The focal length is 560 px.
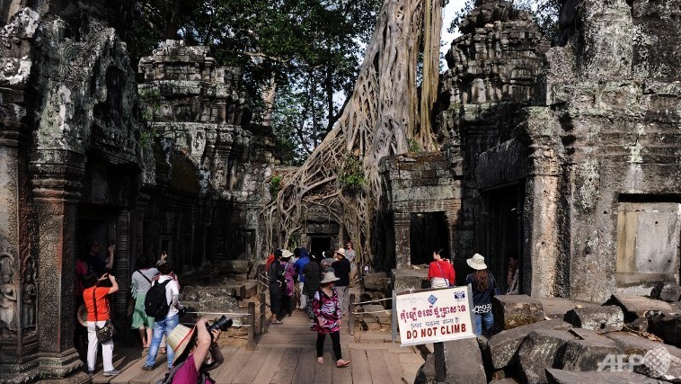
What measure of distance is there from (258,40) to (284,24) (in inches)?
48.5

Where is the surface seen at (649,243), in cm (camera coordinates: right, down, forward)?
(325, 54, 594)

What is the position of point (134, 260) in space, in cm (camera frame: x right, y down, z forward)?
(-280, 93, 768)

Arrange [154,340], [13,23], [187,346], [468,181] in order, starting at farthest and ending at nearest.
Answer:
[468,181] > [154,340] > [13,23] > [187,346]

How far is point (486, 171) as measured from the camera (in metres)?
7.98

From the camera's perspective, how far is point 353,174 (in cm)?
1717

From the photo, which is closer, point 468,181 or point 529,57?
point 468,181

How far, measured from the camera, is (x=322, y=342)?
6627 mm

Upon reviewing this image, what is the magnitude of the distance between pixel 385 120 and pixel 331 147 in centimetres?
214

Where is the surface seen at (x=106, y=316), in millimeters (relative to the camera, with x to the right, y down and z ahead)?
(-2384, 1263, 5753)

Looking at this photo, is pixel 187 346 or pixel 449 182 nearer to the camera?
pixel 187 346

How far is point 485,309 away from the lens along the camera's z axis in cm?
641

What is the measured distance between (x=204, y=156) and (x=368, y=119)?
19.4ft

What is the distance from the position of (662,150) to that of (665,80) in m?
0.75

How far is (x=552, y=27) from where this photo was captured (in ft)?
70.6

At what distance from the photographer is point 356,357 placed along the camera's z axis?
278 inches

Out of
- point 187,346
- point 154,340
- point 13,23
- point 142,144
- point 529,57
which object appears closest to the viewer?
point 187,346

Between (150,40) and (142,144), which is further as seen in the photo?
(150,40)

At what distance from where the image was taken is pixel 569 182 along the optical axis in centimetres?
588

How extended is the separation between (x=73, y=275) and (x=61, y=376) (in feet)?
3.12

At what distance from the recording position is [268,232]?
1726cm

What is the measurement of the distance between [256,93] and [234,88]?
8.63 metres

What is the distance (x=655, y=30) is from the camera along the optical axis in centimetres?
618
